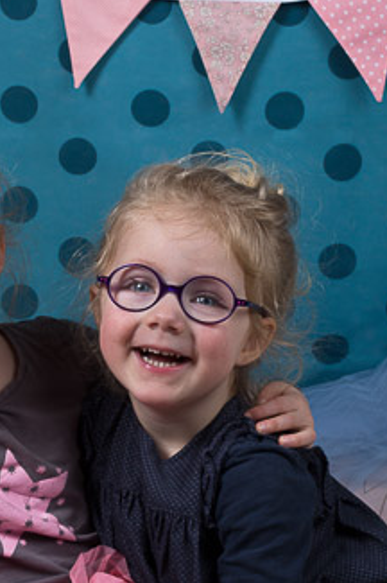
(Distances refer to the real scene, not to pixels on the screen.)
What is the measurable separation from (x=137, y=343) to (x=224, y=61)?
0.79 meters

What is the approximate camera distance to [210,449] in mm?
1166

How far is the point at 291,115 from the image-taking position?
1891 millimetres

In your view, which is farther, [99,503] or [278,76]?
[278,76]

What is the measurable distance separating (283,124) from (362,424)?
470 millimetres

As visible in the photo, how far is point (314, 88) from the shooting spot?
6.17 feet

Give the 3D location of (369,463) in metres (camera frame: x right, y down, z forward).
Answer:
(0.24, 0.24, 1.72)

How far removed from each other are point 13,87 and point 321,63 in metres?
0.46

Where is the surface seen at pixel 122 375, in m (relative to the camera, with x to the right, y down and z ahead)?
(-0.07, 0.08, 1.18)

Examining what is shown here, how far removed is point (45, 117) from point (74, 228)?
0.58 ft

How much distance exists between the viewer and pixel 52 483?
1.22 meters

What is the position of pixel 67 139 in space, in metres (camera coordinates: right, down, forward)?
(-0.19, -0.23, 1.88)

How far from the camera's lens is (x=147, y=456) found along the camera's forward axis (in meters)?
1.20

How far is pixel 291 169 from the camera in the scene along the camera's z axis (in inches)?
75.0

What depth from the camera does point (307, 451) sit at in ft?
3.94

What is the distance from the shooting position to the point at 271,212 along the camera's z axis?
4.04 feet

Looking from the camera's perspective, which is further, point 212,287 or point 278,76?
point 278,76

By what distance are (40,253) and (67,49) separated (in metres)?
0.32

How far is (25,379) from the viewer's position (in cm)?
125

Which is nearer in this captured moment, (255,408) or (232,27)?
(255,408)

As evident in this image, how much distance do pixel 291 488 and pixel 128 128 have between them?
35.2 inches
